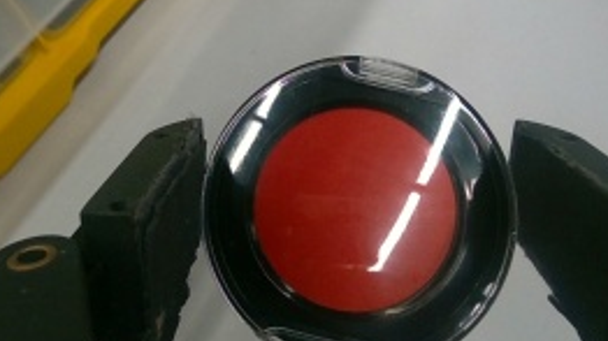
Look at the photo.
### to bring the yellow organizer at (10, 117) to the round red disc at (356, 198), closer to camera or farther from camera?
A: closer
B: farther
A

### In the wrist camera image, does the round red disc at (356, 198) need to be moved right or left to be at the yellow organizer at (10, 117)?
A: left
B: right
A

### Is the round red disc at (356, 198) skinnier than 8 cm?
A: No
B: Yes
B

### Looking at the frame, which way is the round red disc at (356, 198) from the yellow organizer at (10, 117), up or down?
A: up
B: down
B

